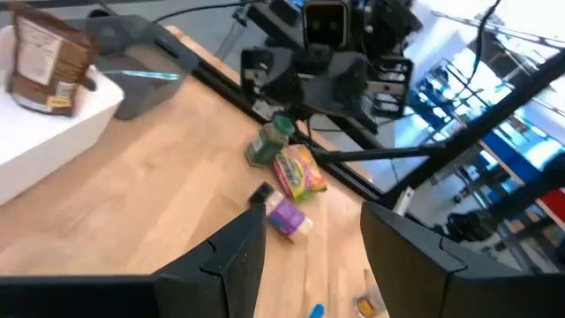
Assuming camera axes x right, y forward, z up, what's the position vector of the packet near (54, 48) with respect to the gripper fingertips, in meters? (-0.267, 0.206, 0.146)
